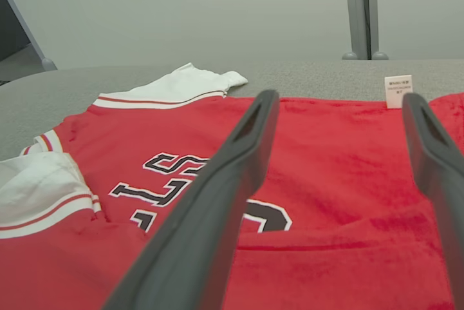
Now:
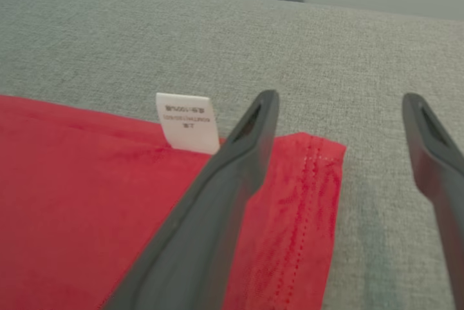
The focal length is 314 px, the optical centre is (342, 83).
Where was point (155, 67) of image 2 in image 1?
[353, 86]
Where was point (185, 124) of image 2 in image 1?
[397, 91]
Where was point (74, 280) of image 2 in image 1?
[367, 151]
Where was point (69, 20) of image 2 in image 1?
[291, 74]
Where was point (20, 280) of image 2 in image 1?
[342, 153]
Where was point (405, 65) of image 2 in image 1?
out of view
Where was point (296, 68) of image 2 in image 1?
[428, 82]
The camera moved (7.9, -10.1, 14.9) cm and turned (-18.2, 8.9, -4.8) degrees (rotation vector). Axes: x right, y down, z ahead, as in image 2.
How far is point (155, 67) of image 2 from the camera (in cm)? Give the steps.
Same point in image 1: (353, 86)
Lens distortion: small
Corrected for the turn = (353, 86) rotated by (18.2, -8.9, 4.8) degrees = (307, -19)
Parallax in x = 307 - 155 = 152 px
Pixels from centre = 307 - 342 = -35 px
Depth = (focal length * move right - pixels from centre * move ahead) / parallax = (314 * 7.9 - (-35) * 14.9) / 152 = (2480.6 - (-521.5)) / 152 = 3002.1 / 152 = 19.8 cm
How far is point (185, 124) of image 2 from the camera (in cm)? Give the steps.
Same point in image 1: (397, 91)
Lens distortion: small
Corrected for the turn = (397, 91) rotated by (18.2, -8.9, 4.8) degrees = (352, -8)
Parallax in x = 352 - 185 = 167 px
Pixels from centre = 352 - 342 = 10 px
Depth = (focal length * move right - pixels from centre * move ahead) / parallax = (314 * 7.9 - 10 * 14.9) / 167 = (2480.6 - 149) / 167 = 2331.6 / 167 = 14.0 cm
